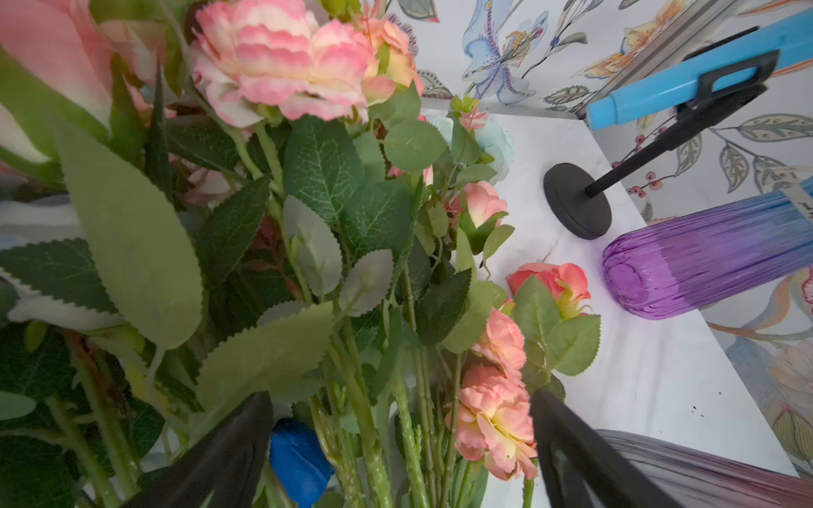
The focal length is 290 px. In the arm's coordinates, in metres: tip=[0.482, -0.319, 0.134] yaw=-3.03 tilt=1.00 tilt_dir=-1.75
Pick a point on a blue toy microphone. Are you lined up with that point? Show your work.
Blue toy microphone: pixel (721, 75)
Going straight down, the gripper lands at: (372, 407)
Offset right in the image ≈ 0.257 m
Offset up in the image ≈ 0.224 m
Image right, in the arm's axes = (cos(yaw), sin(yaw)) = (cos(-3.03), sin(-3.03)) = (-0.994, -0.111)
Image up, in the arm's axes = (-sin(yaw), cos(yaw)) = (0.111, -0.994)
Move = offset right · image right + offset up · image up = 0.257 · (-0.994, -0.111) + 0.224 · (0.111, -0.994) = (-0.231, -0.251) m
New position = tip + move = (0.482, -0.319) + (-0.231, -0.251) = (0.251, -0.570) m
Length of the move = √((-0.231)² + (-0.251)²) = 0.341 m
Lined up (within 0.02 m)? 0.341 ≥ 0.02, so no
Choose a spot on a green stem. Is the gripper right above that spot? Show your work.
Green stem: pixel (103, 487)
Going straight down, the gripper lands at: (372, 407)
Offset right in the image ≈ -0.100 m
Offset up in the image ≈ -0.027 m
Image right, in the arm's axes = (cos(yaw), sin(yaw)) = (cos(-3.03), sin(-3.03)) = (-0.994, -0.111)
Image up, in the arm's axes = (-sin(yaw), cos(yaw)) = (0.111, -0.994)
Move = offset right · image right + offset up · image up = -0.100 · (-0.994, -0.111) + (-0.027) · (0.111, -0.994) = (0.096, 0.038) m
New position = tip + move = (0.482, -0.319) + (0.096, 0.038) = (0.578, -0.281) m
Length of the move = √(0.096² + 0.038²) = 0.103 m
Lined up (within 0.02 m)? 0.103 ≥ 0.02, so no
